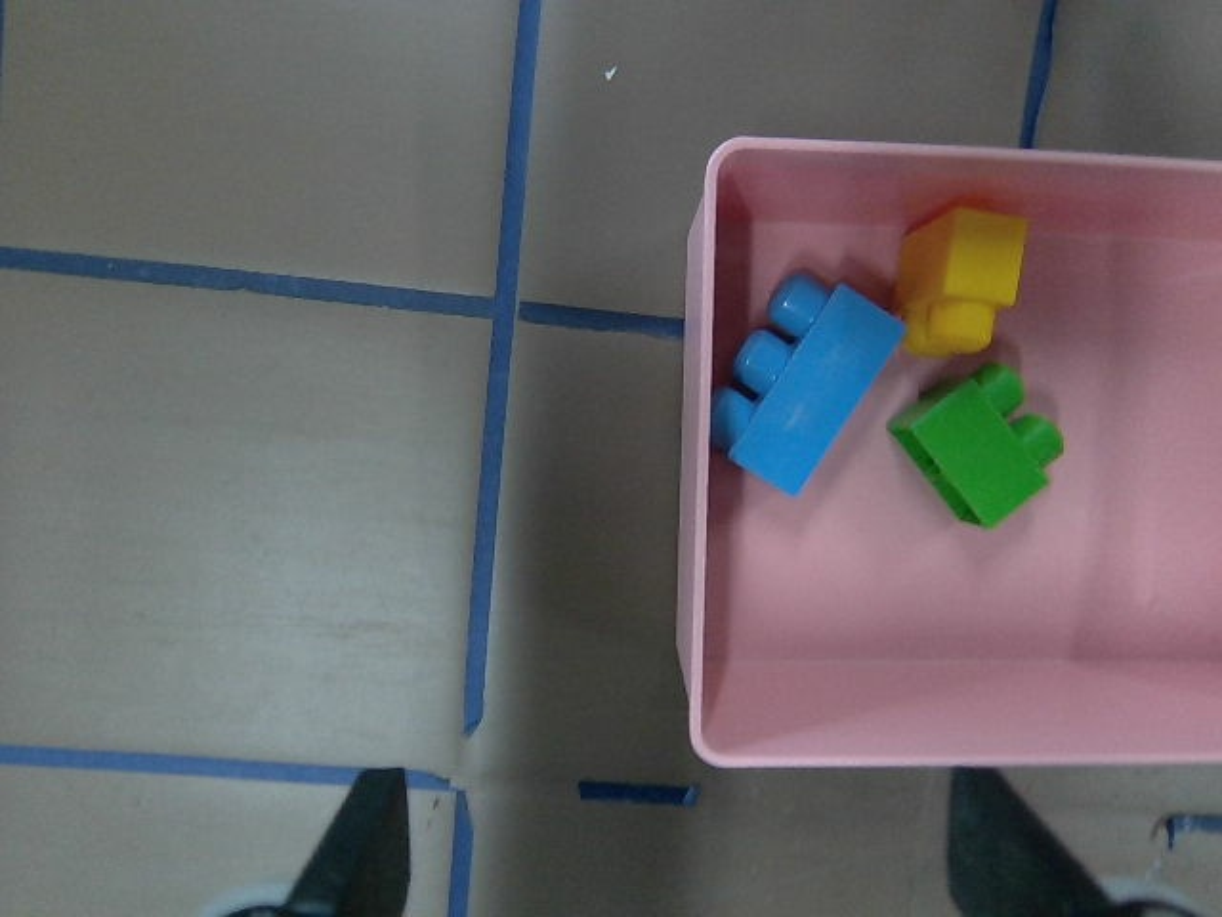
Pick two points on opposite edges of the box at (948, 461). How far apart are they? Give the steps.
Actual size ≈ 23.7 cm
Edge pixels: (948, 149), (948, 767)
Apparent size = 767 - 149 = 618 px
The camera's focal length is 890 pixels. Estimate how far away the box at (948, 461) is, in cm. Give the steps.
Distance = focal length * actual size / apparent size = 890 * 23.7 / 618 = 34.1 cm
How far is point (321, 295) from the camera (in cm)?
41.5
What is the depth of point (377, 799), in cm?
13.2
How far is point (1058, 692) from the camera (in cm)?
41.5
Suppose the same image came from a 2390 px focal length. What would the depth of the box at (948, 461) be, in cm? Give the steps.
Distance = focal length * actual size / apparent size = 2390 * 23.7 / 618 = 91.7 cm
